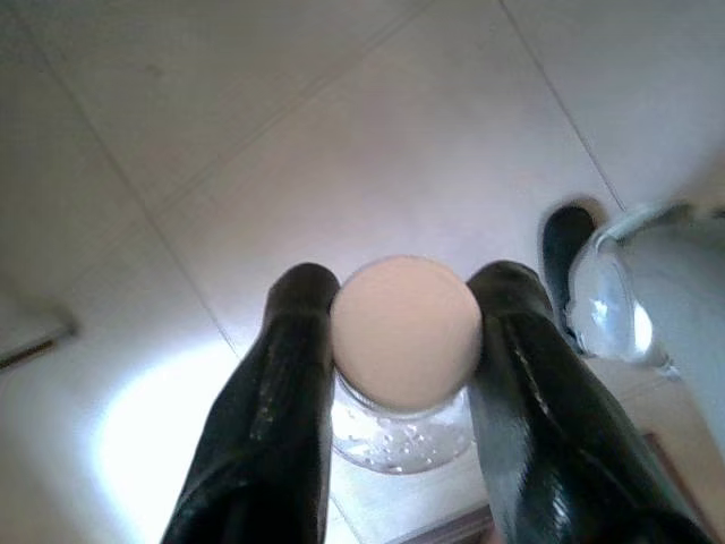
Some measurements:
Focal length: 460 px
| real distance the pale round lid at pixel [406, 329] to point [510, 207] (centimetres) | 57.0 |
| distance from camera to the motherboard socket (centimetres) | no motherboard socket in this image |
